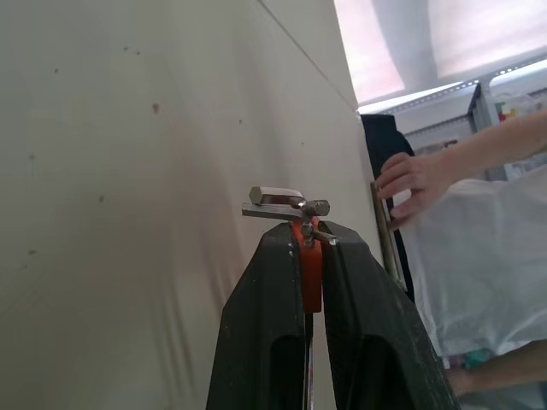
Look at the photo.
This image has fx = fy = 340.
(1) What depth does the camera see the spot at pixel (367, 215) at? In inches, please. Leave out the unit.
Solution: 18.2
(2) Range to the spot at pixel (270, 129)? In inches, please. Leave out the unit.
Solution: 7.9
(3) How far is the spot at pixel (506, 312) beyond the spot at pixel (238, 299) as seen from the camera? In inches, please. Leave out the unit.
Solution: 24.2
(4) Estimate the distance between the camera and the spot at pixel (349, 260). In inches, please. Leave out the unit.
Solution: 2.9
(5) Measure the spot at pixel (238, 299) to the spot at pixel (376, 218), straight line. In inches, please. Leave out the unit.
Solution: 19.0
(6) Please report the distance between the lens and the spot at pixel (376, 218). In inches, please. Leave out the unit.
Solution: 20.5
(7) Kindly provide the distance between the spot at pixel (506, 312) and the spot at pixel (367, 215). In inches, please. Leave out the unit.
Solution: 18.1
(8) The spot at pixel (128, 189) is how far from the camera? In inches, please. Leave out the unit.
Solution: 3.7
